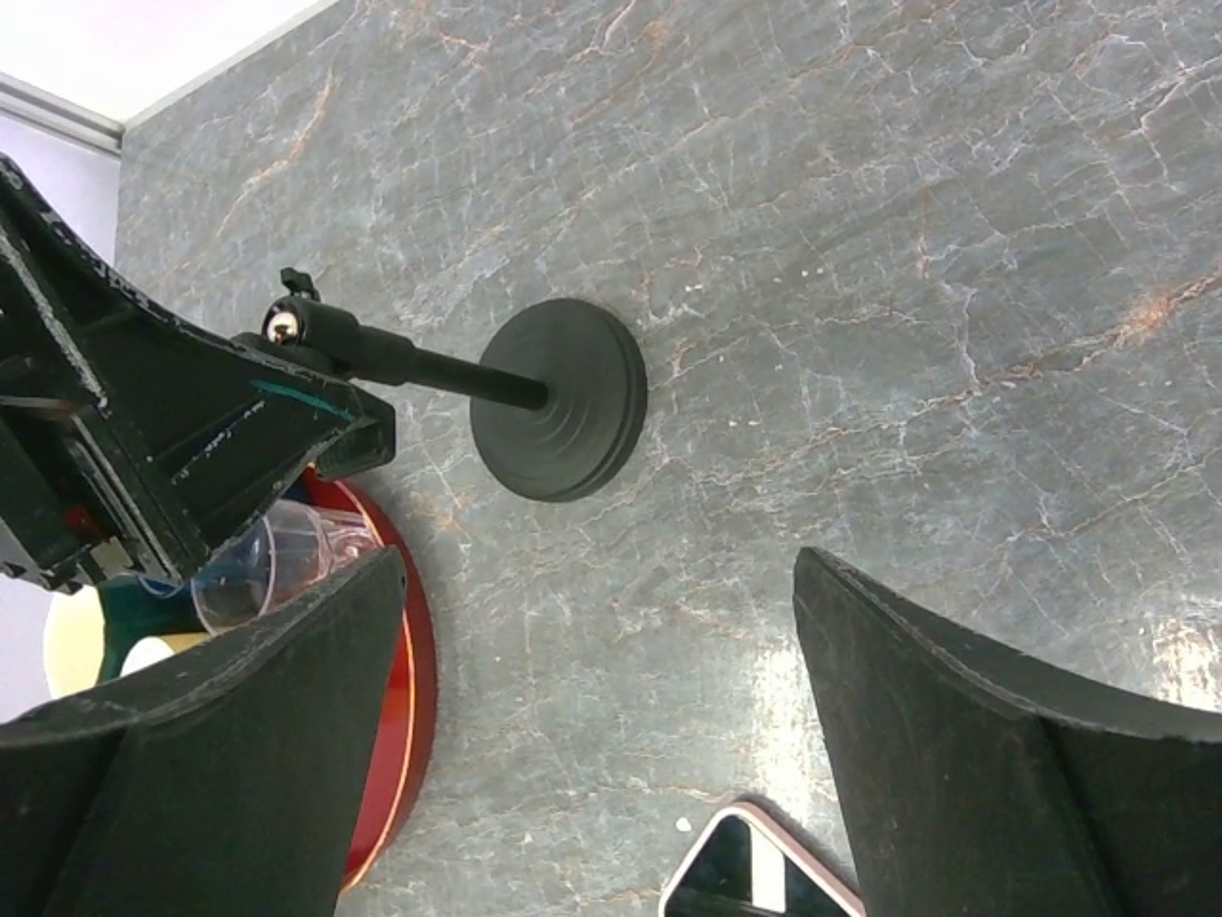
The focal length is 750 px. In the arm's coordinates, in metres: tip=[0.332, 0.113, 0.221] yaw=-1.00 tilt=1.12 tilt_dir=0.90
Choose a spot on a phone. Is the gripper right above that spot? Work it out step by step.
Phone: pixel (745, 868)
Spot straight below the gripper: (869, 568)
Error right in the image ≈ -0.059 m
Error up in the image ≈ -0.130 m
Image right, in the arm's axes = (cos(yaw), sin(yaw)) = (cos(-1.00), sin(-1.00)) = (0.540, -0.841)
Image up, in the arm's axes = (-sin(yaw), cos(yaw)) = (0.841, 0.540)
Move = error right × image right + error up × image up = -0.059 × (0.540, -0.841) + (-0.130) × (0.841, 0.540) = (-0.141, -0.021) m
Target = tip + move = (0.332, 0.113) + (-0.141, -0.021) = (0.191, 0.092) m
Length of the move = √((-0.141)² + (-0.021)²) = 0.143 m
Lined up (within 0.02 m)? 0.143 ≥ 0.02, so no
